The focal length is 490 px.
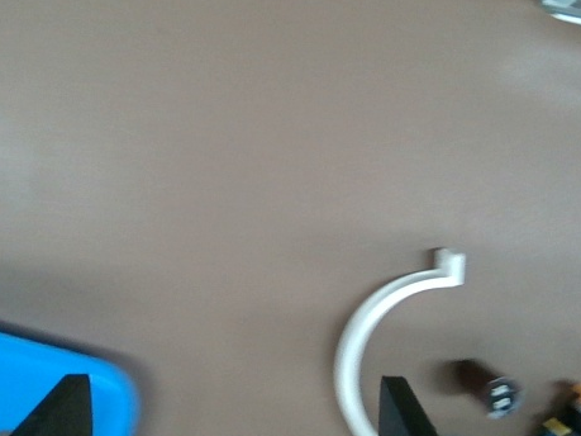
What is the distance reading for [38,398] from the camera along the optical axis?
1.214 feet

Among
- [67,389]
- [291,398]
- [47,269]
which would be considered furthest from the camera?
[291,398]

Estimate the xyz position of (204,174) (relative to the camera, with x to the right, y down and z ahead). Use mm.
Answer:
(-68, -34, 384)

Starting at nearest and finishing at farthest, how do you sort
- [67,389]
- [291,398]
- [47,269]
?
[67,389] → [47,269] → [291,398]

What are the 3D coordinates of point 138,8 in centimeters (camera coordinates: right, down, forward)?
(-11.9, -16.4, 37.5)

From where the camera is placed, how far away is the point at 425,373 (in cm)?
40.7

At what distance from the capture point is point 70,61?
0.370m

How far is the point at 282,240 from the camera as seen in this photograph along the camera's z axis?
39.2 centimetres

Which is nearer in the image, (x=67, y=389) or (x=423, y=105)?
(x=67, y=389)

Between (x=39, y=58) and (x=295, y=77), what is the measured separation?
0.199 m

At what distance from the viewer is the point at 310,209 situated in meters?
0.394

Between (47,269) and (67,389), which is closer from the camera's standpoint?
(67,389)

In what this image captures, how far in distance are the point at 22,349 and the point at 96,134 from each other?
0.549 feet

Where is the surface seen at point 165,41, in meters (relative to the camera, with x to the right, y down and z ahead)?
(-0.098, -0.138, 0.378)

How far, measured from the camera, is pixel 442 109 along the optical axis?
405 mm

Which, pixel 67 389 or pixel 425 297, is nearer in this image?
pixel 67 389

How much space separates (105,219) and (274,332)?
0.524 ft

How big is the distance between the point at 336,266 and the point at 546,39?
0.256m

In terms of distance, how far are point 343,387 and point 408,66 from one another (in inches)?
10.24

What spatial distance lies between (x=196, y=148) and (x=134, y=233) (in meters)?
0.082

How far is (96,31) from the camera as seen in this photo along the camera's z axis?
372mm

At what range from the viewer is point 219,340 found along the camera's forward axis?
0.388 meters

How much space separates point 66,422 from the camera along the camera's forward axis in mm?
130
